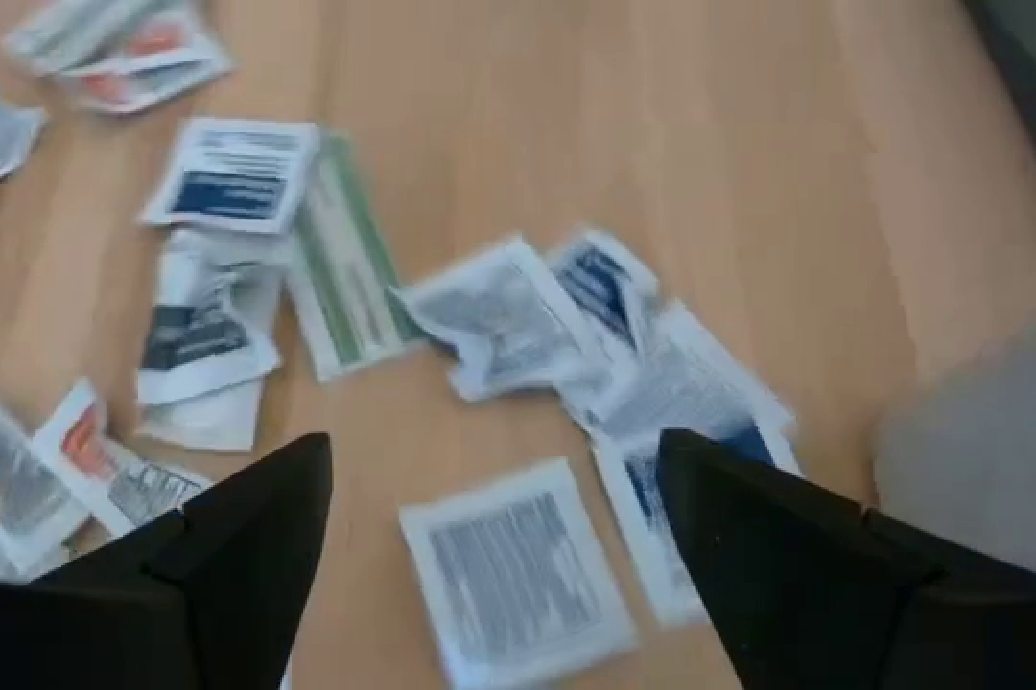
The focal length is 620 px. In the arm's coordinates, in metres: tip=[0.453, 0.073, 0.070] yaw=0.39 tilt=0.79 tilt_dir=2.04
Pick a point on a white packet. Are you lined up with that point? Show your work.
White packet: at (530, 620)
Where the gripper would land, going straight down: (490, 516)
Offset right in the picture ≈ 0.010 m
Offset up in the picture ≈ -0.026 m
Picture right, in the arm's axes = (cos(yaw), sin(yaw)) = (cos(0.39), sin(0.39)) = (0.925, 0.380)
Picture up, in the arm's axes = (-sin(yaw), cos(yaw)) = (-0.380, 0.925)
Move = offset right × picture right + offset up × picture up = 0.010 × (0.925, 0.380) + (-0.026) × (-0.380, 0.925) = (0.019, -0.020) m
Goal = tip + move = (0.453, 0.073) + (0.019, -0.020) = (0.472, 0.053) m
Distance to move = √(0.019² + (-0.020)²) = 0.028 m
Lined up (within 0.02 m)? 0.028 ≥ 0.02, so no
